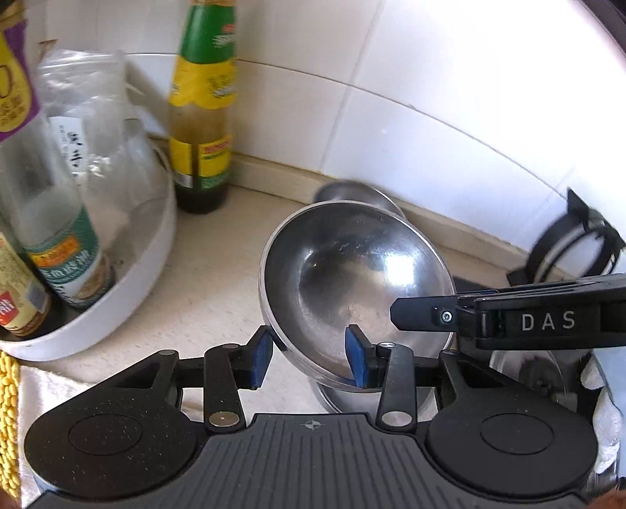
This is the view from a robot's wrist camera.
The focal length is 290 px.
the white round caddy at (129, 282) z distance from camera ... 0.21 meters
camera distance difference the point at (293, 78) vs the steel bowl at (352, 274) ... 0.09 meters
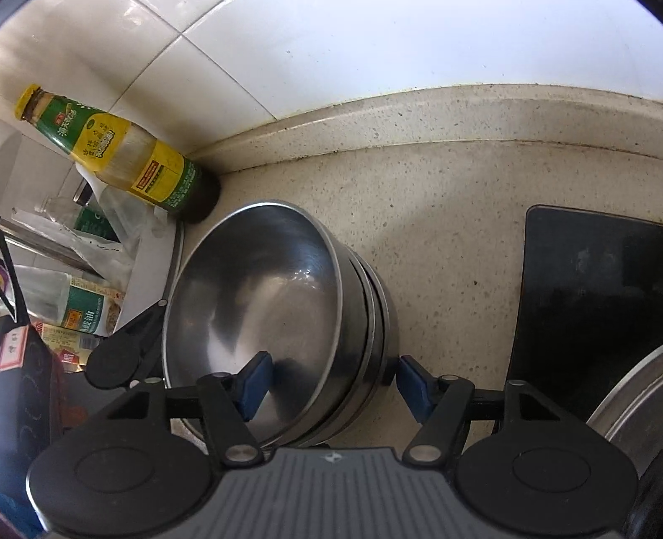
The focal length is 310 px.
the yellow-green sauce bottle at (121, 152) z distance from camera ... 0.24 meters
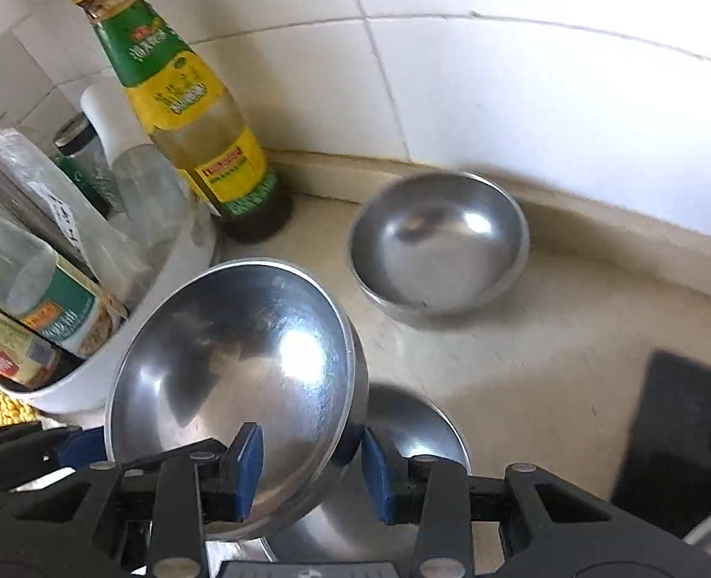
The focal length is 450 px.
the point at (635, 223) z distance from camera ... 0.25 meters
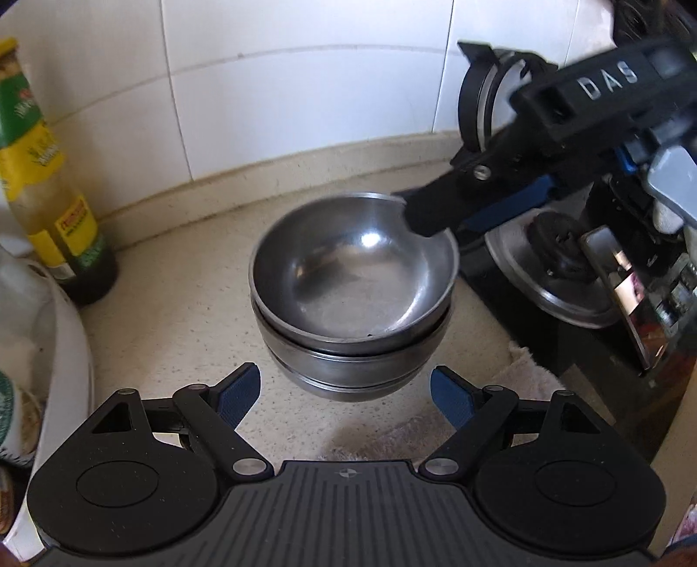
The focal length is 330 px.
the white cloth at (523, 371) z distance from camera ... 0.20 meters
